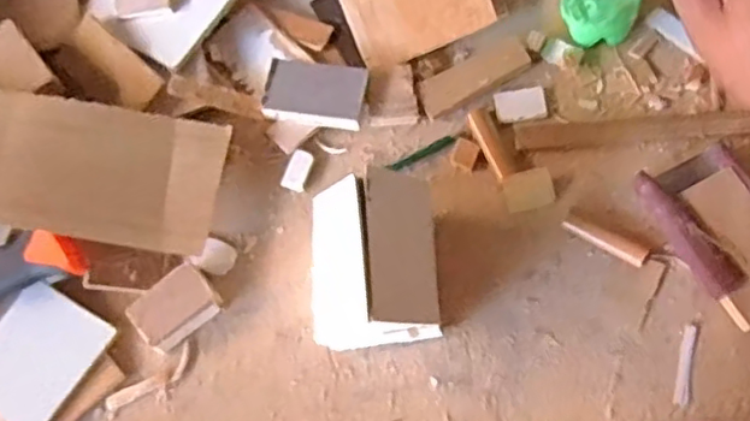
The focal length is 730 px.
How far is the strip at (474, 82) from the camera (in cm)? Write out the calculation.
Edges: (421, 107), (528, 48)
Actual span ≈ 9.4 cm
Apparent span = √((528 − 421)² + (107 − 48)²) = 122 px
Distance from the camera = focal length × actual span ÷ apparent span = 730 × 9.4 ÷ 122 = 56.2 cm
